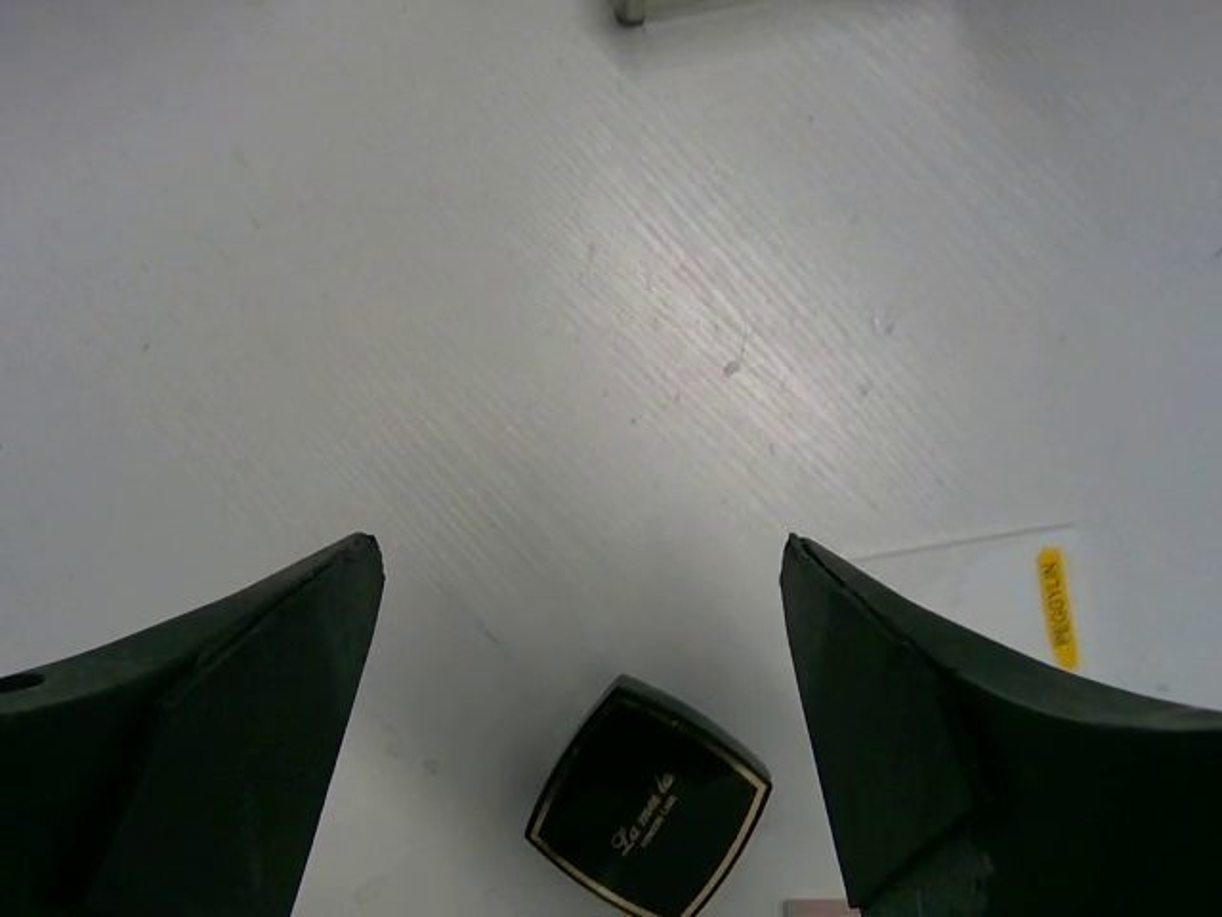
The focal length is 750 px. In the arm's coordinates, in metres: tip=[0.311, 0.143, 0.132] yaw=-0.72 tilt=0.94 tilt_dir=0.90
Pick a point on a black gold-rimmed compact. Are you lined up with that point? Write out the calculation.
Black gold-rimmed compact: pixel (652, 803)
Going straight down, the gripper lands at: (614, 532)
Gap right in the picture ≈ 0.014 m
Gap up in the picture ≈ -0.089 m
Picture right, in the arm's axes = (cos(yaw), sin(yaw)) = (cos(-0.72), sin(-0.72)) = (0.752, -0.659)
Picture up, in the arm's axes = (-sin(yaw), cos(yaw)) = (0.659, 0.752)
Move = gap right × picture right + gap up × picture up = 0.014 × (0.752, -0.659) + (-0.089) × (0.659, 0.752) = (-0.048, -0.076) m
New position = tip + move = (0.311, 0.143) + (-0.048, -0.076) = (0.263, 0.067) m
Length of the move = √((-0.048)² + (-0.076)²) = 0.090 m
Lined up (within 0.02 m)? 0.090 ≥ 0.02, so no
